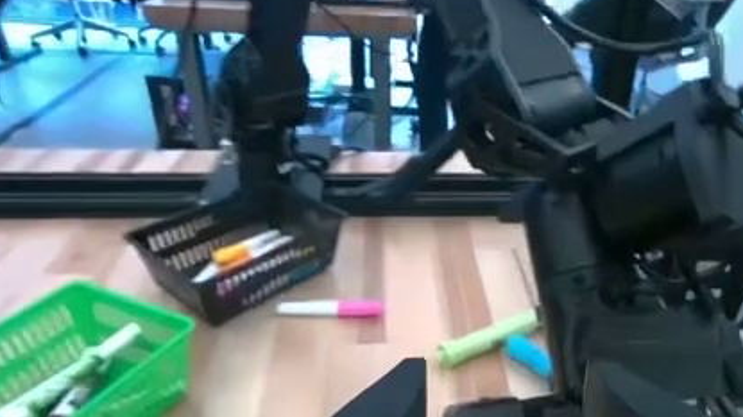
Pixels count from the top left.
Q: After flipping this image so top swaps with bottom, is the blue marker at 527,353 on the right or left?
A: right
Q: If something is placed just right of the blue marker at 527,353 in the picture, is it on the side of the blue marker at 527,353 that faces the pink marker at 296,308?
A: no
